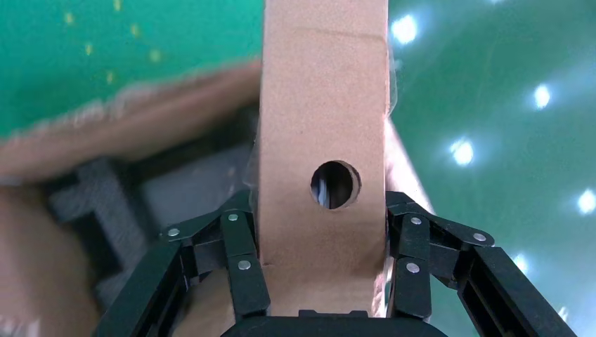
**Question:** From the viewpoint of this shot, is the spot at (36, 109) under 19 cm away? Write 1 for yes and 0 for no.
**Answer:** 0

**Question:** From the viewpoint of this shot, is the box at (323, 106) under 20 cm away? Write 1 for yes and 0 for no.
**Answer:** 1

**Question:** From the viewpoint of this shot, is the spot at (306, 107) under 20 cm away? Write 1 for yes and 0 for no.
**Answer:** 1

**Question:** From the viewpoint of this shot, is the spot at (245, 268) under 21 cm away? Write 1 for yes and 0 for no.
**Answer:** 1

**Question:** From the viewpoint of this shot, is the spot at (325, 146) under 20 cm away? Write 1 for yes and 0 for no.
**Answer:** 1

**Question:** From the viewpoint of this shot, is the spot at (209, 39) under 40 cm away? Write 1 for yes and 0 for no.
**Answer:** 0

